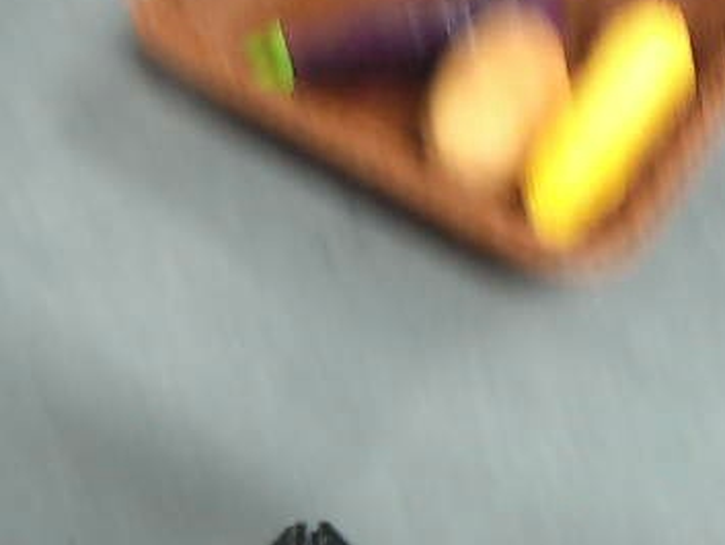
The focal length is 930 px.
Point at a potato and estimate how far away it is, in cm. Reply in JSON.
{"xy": [495, 93], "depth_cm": 45.0}
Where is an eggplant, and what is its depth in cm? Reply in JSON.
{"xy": [407, 25], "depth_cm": 49.4}
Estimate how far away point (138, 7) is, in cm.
48.5
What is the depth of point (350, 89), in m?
0.52
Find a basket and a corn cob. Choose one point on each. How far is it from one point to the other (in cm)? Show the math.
Basket: at (233, 66), depth: about 47.7 cm
Corn cob: at (613, 114), depth: about 43.9 cm
Offset across the image: about 18.5 cm
Depth offset = 47.7 - 43.9 = 3.8 cm
Straight-line distance = sqrt(offset across the image^2 + depth offset^2) = sqrt(18.5^2 + 3.8^2) = 18.9 cm
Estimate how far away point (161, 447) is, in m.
0.44
